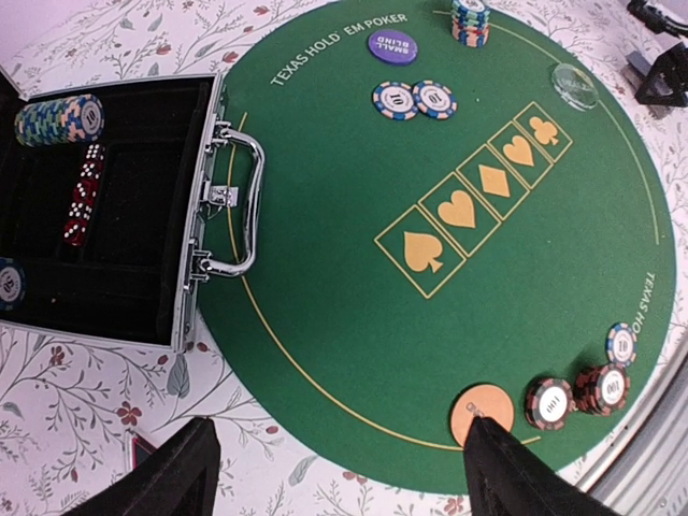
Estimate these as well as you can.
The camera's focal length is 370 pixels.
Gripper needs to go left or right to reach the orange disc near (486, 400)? Compared with the jaws, the orange disc near (486, 400) is off to the right.
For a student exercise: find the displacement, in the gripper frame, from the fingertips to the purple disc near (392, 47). In gripper coordinates, the offset from the fingertips to the purple disc near (392, 47) is 4.6 cm right, 12.9 cm up and 29.1 cm forward.
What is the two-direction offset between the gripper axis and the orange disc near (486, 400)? To line the gripper up with the orange disc near (486, 400) in its own frame, it should move 10.0 cm right and 10.3 cm down.
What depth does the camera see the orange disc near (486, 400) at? Relative to the camera, the orange disc near (486, 400) sits at a depth of 22.7 cm.
